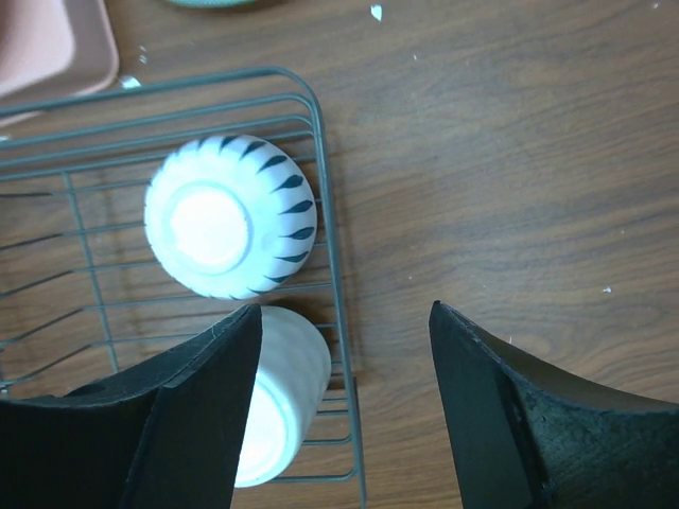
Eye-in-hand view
Question: Distance of the spot at pixel (333, 421) relative to the spot at pixel (645, 273), in cm?
Answer: 26.3 cm

Question: What's the depth to the spot at pixel (10, 229), in cm?
Answer: 34.4 cm

Question: what is distance of the spot at pixel (645, 273) to the camera
[cm]
Answer: 29.4 cm

Question: Tell me the distance between the camera and the spot at pixel (378, 170). [cm]
Answer: 30.0 cm

